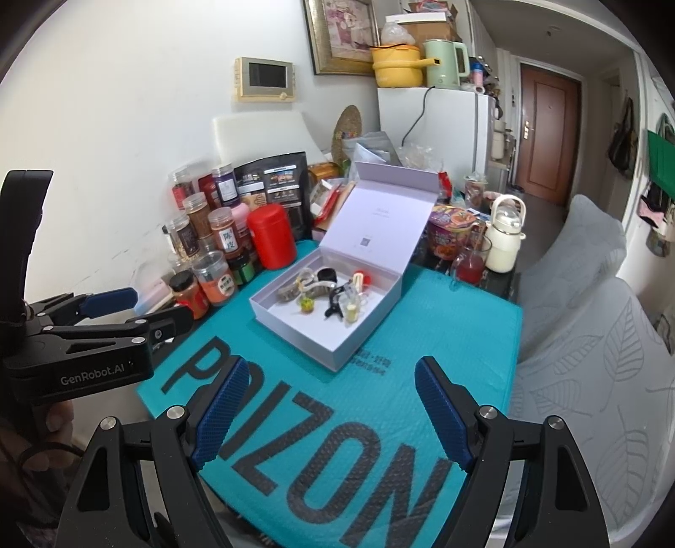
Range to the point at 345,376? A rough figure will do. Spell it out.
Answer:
forty-two centimetres
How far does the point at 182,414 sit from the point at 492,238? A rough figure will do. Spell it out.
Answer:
sixty-five centimetres
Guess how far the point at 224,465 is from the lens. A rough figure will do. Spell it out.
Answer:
thirty centimetres
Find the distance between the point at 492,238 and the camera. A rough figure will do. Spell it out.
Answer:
fifty-three centimetres
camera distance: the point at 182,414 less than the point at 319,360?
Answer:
yes
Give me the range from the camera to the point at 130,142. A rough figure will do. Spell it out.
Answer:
forty-two centimetres
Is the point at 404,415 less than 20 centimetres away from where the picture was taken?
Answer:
no
